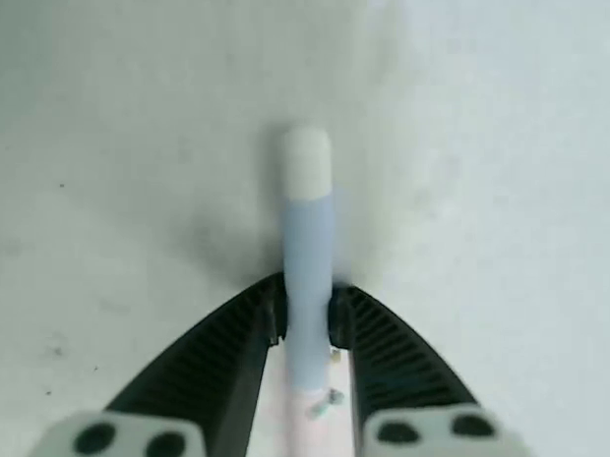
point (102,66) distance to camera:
11.0 centimetres
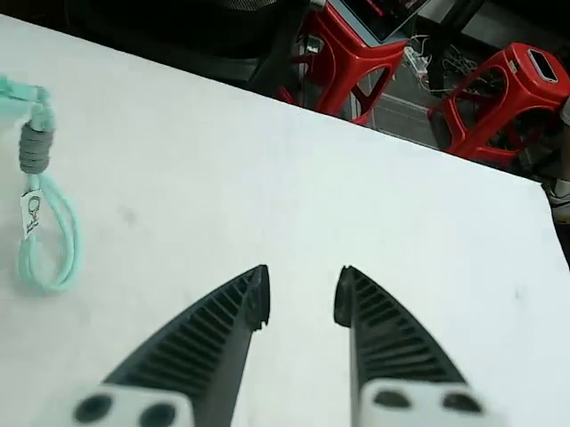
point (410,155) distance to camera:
50.8 centimetres
